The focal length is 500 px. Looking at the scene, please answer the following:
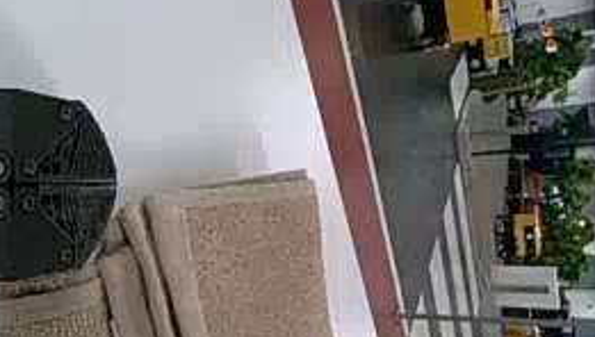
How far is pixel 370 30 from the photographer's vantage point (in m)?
3.633

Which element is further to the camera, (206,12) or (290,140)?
(290,140)

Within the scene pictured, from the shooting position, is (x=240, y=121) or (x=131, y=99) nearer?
(x=131, y=99)

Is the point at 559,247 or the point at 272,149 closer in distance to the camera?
the point at 272,149

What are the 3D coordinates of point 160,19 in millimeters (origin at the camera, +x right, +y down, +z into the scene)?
(-81, -88, 290)

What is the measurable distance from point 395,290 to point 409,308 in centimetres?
35.6

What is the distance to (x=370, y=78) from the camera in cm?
354.6

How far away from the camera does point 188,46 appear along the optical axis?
31.1 centimetres

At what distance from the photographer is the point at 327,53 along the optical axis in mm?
2864

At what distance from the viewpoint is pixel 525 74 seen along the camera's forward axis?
27.052ft

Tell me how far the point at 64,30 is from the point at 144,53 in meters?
0.052

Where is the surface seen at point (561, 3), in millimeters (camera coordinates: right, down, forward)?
(6602, -4135, 12642)

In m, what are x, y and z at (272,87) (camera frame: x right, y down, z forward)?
(-0.021, -0.065, 0.402)

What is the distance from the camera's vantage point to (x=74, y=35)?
0.235 metres

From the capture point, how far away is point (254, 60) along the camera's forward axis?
37.9 cm

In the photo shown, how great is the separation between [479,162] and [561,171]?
6.006m

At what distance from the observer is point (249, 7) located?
38.0 cm

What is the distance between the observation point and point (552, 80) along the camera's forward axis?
8.348 metres

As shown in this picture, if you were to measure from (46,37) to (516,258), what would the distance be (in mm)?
9389

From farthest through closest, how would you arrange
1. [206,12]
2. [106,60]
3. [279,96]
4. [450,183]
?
[450,183]
[279,96]
[206,12]
[106,60]

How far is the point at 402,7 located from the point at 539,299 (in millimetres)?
4825

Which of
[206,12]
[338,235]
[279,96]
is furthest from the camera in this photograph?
[338,235]

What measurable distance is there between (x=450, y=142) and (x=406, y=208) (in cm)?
231.8
